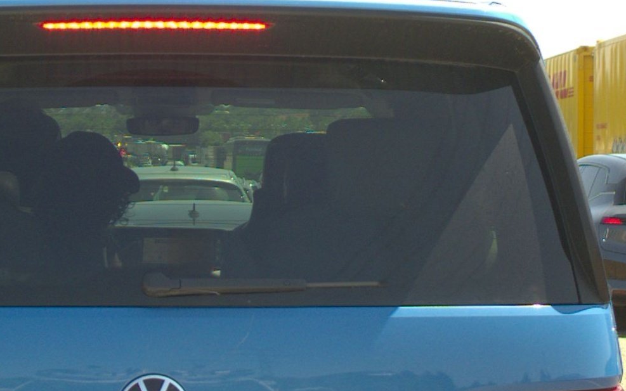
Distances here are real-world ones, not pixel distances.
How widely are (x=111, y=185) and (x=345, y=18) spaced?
0.55 meters

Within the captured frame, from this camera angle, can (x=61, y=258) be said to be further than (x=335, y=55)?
Yes

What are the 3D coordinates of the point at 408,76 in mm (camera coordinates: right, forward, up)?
(168, 3856, 210)

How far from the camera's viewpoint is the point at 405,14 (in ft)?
13.7

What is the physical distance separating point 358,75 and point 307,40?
0.12 m

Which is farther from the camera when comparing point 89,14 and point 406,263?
point 89,14

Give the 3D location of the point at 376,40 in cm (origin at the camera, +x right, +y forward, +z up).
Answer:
(11, 377, 27)

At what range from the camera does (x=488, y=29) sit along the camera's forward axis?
4367 mm

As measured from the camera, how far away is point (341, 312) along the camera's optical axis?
382cm

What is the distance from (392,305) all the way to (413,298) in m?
0.13

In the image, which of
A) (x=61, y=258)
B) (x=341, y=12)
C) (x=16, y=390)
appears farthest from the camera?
(x=341, y=12)

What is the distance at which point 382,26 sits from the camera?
13.1ft

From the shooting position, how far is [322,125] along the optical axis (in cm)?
385

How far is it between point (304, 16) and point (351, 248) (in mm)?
645

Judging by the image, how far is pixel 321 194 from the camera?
3.84 m

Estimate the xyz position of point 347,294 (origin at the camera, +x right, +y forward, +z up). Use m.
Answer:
(0.06, 3.70, -0.17)

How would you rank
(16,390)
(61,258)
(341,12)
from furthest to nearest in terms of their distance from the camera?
(341,12)
(61,258)
(16,390)

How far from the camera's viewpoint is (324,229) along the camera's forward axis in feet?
12.8

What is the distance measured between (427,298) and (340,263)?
0.55 feet

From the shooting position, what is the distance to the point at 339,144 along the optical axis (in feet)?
12.7

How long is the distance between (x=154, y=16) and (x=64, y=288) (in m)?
0.81

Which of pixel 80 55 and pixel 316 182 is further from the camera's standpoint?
pixel 316 182

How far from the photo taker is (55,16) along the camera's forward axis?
4.46 m
